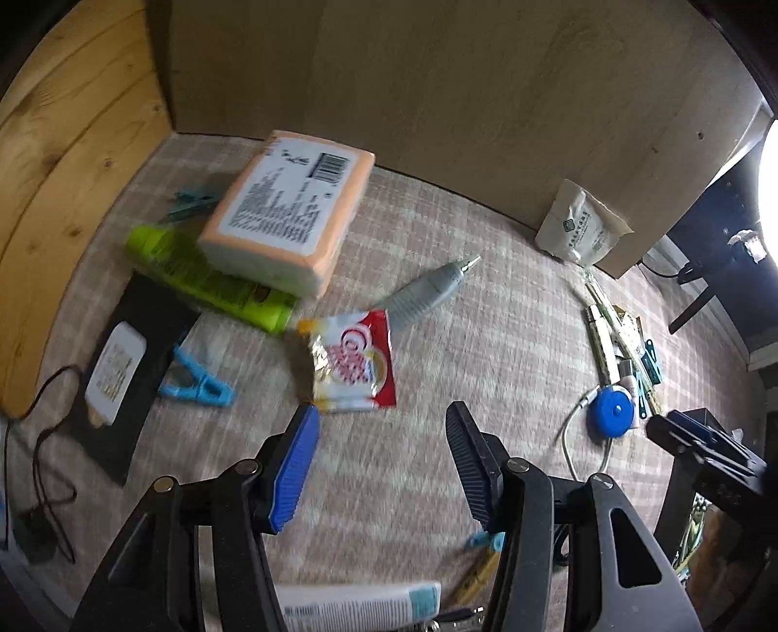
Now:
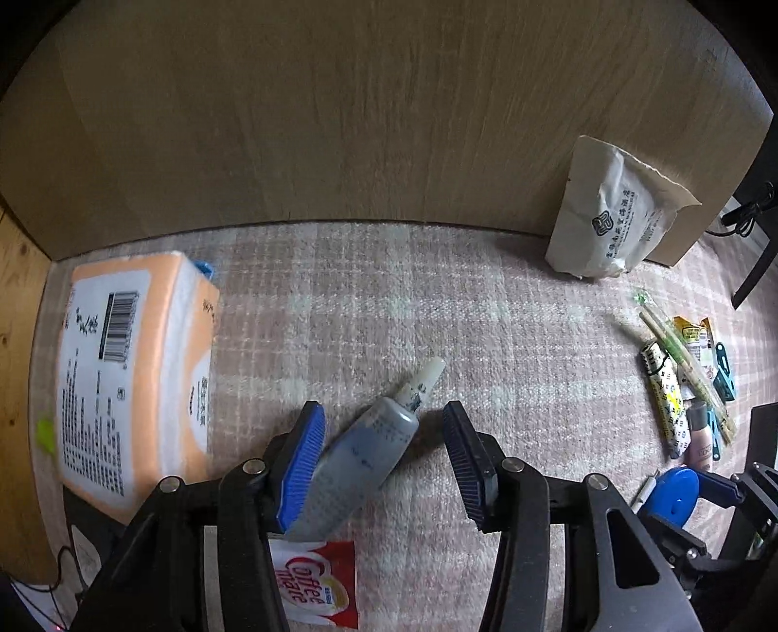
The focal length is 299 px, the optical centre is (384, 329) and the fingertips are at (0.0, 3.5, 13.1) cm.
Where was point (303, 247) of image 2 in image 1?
[412, 189]
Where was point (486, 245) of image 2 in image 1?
[506, 223]
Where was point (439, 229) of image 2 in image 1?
[483, 208]
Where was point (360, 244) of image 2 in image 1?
[442, 199]
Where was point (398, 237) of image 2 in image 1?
[462, 203]
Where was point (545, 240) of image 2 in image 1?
[536, 230]
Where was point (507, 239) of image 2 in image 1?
[517, 225]
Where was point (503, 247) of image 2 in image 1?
[514, 227]
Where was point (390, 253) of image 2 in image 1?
[457, 209]
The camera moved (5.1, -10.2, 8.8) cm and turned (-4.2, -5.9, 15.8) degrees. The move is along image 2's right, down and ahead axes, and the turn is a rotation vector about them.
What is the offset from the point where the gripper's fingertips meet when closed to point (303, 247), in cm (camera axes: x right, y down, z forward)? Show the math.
Same point in image 1: (412, 189)
Lens distortion: small
With the camera's turn undone = (412, 189) rotated by (4.2, 5.9, -15.8) degrees = (400, 153)
Parallax in x = 400 - 303 = 97 px
Pixels from centre = 400 - 384 = 16 px
Depth = (focal length * move right - pixels from centre * move ahead) / parallax = (299 * 5.1 - 16 * 8.8) / 97 = (1524.9 - 140.8) / 97 = 1384.1 / 97 = 14.3 cm
Right of the camera ~ -4.0 cm
Down from the camera ~ -4.1 cm
Offset = (right, down, depth) - fingertips = (-4.0, -4.1, 14.3) - (0.0, 3.5, 13.1) = (-4.0, -7.6, 1.2) cm
If I closed now, would that point be between the fingertips? no
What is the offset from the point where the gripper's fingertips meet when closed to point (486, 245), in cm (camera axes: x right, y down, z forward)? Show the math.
Same point in image 1: (506, 223)
Lens distortion: too large to triangulate
Estimated depth ~ 13.8 cm
Right of the camera ~ 5.1 cm
Down from the camera ~ -4.2 cm
Offset = (right, down, depth) - fingertips = (5.1, -4.2, 13.8) - (0.0, 3.5, 13.1) = (5.1, -7.7, 0.7) cm
If I closed now, would that point be between the fingertips? no
